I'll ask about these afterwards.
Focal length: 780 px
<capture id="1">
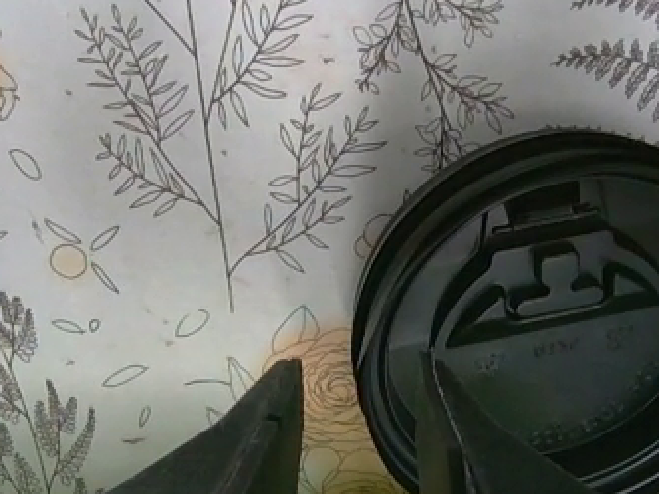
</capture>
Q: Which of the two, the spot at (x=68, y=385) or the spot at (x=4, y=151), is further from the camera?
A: The more distant is the spot at (x=68, y=385).
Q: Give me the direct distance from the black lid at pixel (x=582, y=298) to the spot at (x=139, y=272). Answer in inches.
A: Approximately 4 inches.
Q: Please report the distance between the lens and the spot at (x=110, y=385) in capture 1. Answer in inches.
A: Around 8 inches.
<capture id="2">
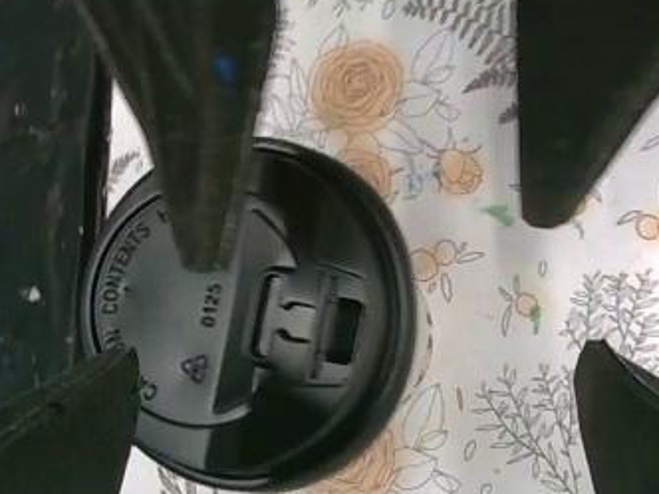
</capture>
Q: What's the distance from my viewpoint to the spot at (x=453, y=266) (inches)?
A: The depth is 12 inches.
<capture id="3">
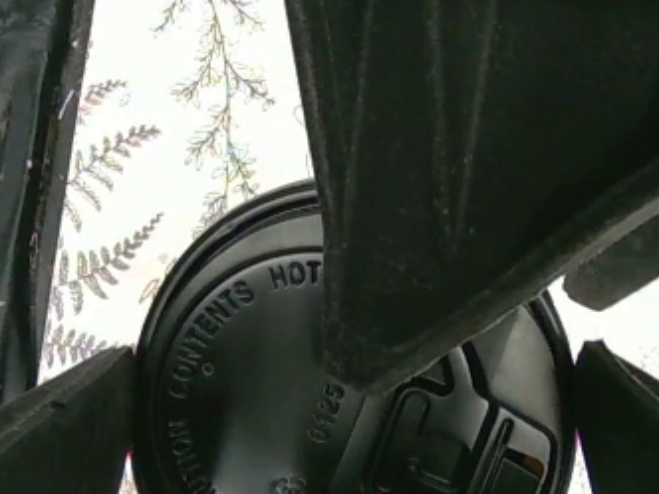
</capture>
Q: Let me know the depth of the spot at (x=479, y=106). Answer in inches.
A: Looks like 4 inches.
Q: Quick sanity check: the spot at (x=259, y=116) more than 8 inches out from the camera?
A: Yes.
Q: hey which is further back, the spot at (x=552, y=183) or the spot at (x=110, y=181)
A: Looks like the spot at (x=110, y=181).
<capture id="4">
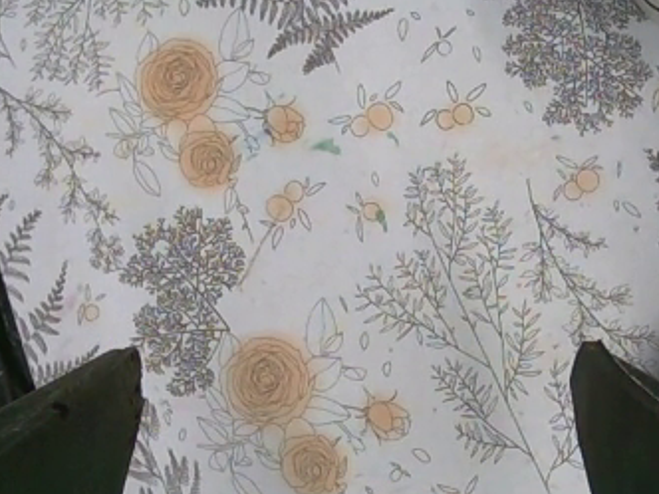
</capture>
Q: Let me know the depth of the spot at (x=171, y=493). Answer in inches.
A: Close to 14 inches.
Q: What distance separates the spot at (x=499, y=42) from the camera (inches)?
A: I'd say 14 inches.
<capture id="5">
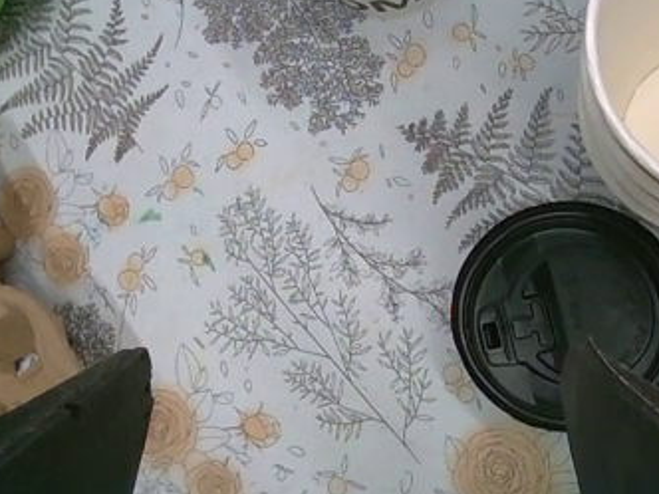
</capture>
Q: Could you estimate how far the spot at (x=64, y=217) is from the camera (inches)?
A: It's roughly 17 inches from the lens.
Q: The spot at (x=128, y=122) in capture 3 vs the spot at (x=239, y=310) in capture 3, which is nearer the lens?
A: Closer: the spot at (x=239, y=310) in capture 3
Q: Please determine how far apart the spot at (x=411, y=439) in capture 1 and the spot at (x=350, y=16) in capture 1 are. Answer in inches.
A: They're about 4 inches apart.
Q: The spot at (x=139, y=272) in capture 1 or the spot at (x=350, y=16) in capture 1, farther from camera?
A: It's the spot at (x=139, y=272) in capture 1.
